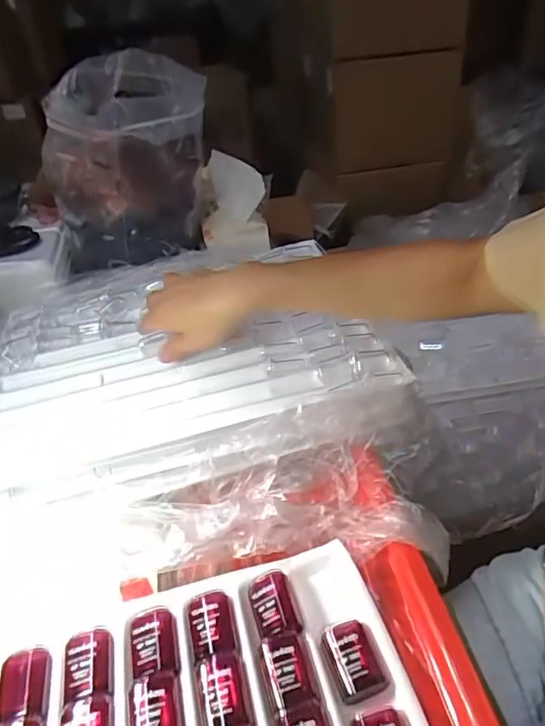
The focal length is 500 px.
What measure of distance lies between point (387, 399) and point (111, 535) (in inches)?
10.01

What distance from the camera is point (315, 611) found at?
1.196ft

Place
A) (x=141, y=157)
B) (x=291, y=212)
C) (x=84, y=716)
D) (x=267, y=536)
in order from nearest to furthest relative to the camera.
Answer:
(x=84, y=716) → (x=267, y=536) → (x=141, y=157) → (x=291, y=212)

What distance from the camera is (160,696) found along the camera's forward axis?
1.027 ft

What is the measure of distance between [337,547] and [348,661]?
78 millimetres

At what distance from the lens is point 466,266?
402 mm

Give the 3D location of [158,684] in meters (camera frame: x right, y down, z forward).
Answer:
(-0.072, 0.203, 0.319)

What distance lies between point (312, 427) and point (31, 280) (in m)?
0.409

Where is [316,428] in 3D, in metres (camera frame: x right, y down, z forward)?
(0.038, 0.057, 0.440)

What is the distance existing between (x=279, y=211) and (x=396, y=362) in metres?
1.150

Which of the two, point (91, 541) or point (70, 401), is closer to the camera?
point (91, 541)

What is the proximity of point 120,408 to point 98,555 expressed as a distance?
0.434 feet

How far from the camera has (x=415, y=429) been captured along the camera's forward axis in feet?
1.531

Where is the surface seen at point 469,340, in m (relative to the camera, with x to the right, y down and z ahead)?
(0.267, -0.030, 0.686)

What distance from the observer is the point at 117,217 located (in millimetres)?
624

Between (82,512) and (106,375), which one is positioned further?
(106,375)

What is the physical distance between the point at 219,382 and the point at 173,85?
422mm

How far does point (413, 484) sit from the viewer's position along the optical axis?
1.395 ft

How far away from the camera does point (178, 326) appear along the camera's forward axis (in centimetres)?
45.1

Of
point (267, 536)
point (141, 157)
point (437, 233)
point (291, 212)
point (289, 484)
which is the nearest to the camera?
point (267, 536)

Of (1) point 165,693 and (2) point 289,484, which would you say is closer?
(1) point 165,693

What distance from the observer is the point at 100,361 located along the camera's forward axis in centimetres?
52.5

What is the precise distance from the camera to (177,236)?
26.73 inches
